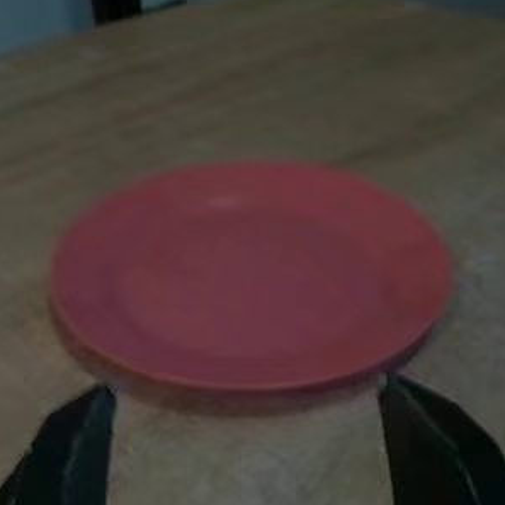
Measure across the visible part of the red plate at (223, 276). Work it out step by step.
Actual size ≈ 18.8 cm
Opposite edges: (53, 276), (449, 276)
Size in pixels = 449 − 53 = 396 px
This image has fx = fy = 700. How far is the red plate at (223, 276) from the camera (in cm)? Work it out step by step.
Depth = focal length × actual size / size in pixels = 700 × 18.8 / 396 = 33.2 cm
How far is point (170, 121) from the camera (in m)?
0.535
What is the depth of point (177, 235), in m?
0.388
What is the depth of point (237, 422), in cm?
27.4
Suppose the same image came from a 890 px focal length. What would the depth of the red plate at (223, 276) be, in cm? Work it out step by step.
Depth = focal length × actual size / size in pixels = 890 × 18.8 / 396 = 42.3 cm
